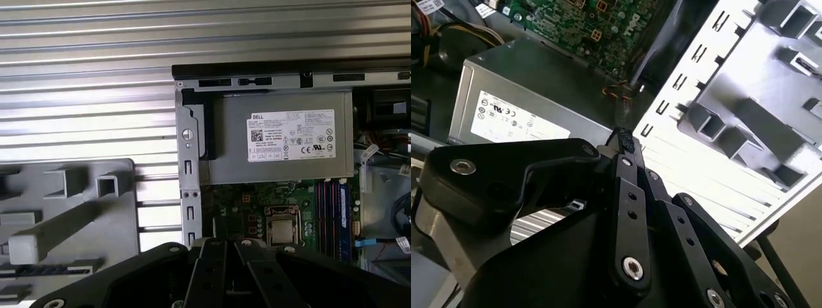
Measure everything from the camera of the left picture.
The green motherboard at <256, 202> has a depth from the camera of 37.0 cm.
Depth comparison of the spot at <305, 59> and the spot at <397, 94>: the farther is the spot at <305, 59>.
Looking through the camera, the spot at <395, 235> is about 38.7 cm away.
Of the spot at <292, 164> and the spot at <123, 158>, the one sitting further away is the spot at <123, 158>.
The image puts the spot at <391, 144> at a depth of 35.2 cm.
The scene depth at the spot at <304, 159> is 22.3 cm.
